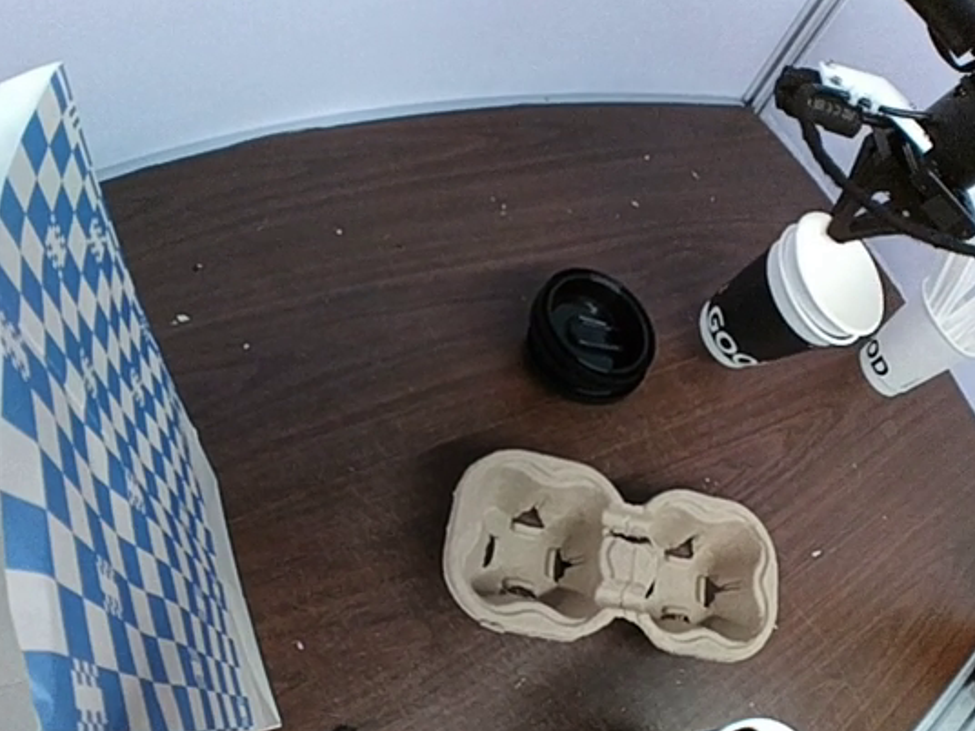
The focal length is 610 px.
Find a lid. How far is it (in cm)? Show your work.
Location: (590, 331)
Edge pixels: (531, 309), (649, 367)
Apparent span = sqrt((649 - 531)^2 + (367 - 309)^2) = 131 px
Physical span: about 9.0 cm
Distance = focal length * physical span / apparent span = 610 * 9.0 / 131 = 41.9 cm
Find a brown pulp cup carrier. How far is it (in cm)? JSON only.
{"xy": [550, 559], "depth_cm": 37.9}
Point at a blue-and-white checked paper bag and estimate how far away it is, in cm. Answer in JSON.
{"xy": [100, 646], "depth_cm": 8.3}
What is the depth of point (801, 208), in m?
0.656
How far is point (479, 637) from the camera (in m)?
0.350
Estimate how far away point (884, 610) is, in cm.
45.0
